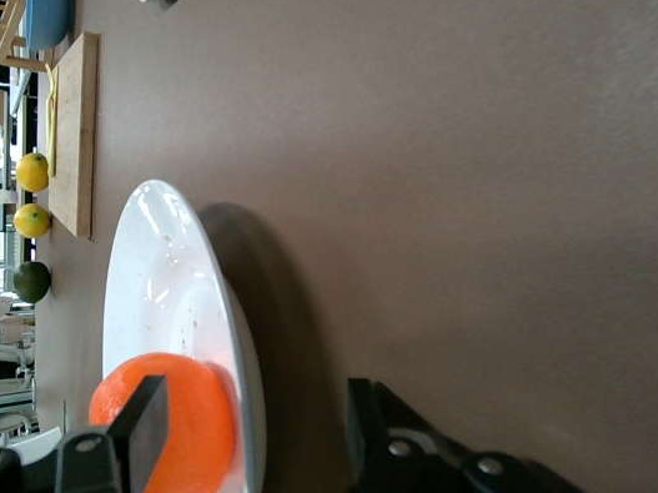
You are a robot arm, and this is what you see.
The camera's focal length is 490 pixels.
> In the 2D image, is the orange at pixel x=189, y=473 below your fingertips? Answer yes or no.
Yes.
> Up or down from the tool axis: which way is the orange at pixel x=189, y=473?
Go down.
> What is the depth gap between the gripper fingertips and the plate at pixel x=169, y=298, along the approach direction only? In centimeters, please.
Close to 13.0 centimeters.
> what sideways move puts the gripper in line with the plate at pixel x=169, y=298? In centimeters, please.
Around 6.1 centimeters left.
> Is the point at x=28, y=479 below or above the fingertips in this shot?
The point at x=28, y=479 appears below the fingertips in the shot.
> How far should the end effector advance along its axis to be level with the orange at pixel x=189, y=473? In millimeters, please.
25 millimeters along the approach axis.
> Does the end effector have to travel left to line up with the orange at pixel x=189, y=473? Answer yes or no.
yes
